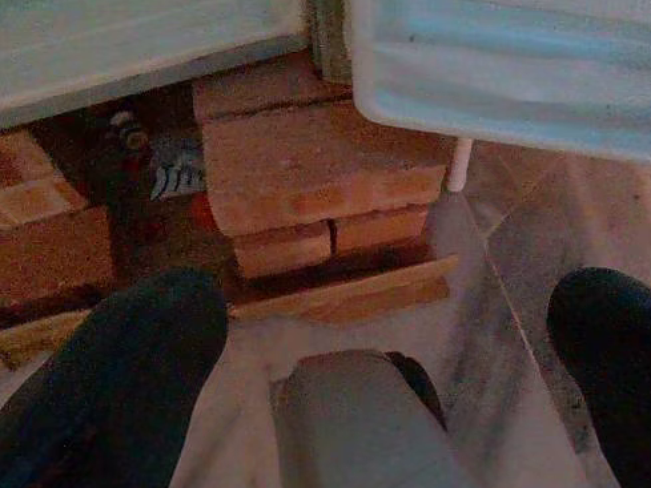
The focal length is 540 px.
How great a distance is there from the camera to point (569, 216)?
66.0cm

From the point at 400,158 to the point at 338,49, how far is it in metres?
0.097

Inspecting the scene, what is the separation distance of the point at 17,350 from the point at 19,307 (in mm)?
62

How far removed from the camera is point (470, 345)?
0.596m

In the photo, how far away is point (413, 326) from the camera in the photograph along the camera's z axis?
0.605m

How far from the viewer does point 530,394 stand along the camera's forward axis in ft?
1.878

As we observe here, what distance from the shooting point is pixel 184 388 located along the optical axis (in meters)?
0.083

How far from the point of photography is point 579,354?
0.093 metres

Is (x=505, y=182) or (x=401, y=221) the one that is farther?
(x=505, y=182)

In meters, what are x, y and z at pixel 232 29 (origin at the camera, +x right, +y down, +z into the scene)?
(-0.073, -0.169, 0.439)

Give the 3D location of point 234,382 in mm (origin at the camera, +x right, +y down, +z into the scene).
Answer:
(-95, 147, 571)

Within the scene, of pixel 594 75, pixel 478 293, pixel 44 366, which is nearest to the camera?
pixel 44 366

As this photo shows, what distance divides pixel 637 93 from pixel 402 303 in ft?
1.169

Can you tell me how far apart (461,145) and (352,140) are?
22.8cm

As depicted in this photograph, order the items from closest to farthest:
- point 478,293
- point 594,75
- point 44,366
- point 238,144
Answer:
1. point 44,366
2. point 594,75
3. point 238,144
4. point 478,293

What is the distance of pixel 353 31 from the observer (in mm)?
301

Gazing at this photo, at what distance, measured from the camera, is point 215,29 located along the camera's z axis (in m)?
0.438

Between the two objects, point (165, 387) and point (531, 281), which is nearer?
point (165, 387)

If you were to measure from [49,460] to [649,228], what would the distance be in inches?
29.02

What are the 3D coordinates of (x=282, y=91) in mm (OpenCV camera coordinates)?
(-36, -129, 466)

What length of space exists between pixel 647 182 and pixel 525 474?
40.9 cm

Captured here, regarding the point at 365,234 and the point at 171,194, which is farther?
the point at 171,194

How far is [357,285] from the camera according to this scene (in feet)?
1.823
